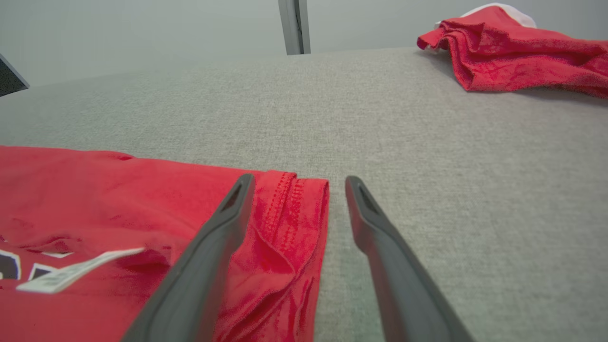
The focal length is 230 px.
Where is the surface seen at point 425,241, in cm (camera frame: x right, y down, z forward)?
(6.3, 3.8, 11.8)

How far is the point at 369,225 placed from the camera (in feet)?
0.26

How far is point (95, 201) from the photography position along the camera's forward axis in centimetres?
14.4

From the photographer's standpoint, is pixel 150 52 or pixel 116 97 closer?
pixel 116 97

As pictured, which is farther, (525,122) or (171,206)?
(525,122)

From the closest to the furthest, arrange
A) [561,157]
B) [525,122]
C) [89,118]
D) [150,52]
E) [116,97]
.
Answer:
1. [561,157]
2. [525,122]
3. [89,118]
4. [116,97]
5. [150,52]

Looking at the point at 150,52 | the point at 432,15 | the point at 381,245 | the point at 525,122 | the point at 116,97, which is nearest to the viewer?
the point at 381,245

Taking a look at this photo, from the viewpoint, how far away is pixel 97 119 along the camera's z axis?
0.805 ft

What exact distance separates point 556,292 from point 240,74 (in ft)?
1.05

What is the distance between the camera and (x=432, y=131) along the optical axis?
17.2 centimetres

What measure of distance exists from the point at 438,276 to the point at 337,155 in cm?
9.2

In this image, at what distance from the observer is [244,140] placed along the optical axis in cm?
18.6

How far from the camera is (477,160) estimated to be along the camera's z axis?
0.492 ft

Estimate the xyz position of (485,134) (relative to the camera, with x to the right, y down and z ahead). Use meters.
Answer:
(0.132, -0.024, 0.165)

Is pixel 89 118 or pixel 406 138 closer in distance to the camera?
pixel 406 138

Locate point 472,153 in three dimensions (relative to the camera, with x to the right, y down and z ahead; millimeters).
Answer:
(115, -10, 154)

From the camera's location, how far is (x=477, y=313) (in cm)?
9.6

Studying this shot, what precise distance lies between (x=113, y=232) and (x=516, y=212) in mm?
224

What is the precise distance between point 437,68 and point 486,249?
0.680 ft

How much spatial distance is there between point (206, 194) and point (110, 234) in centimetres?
5.5

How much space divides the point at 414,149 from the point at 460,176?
33mm

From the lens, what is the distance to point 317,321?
102 millimetres

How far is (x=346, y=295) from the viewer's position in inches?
4.19
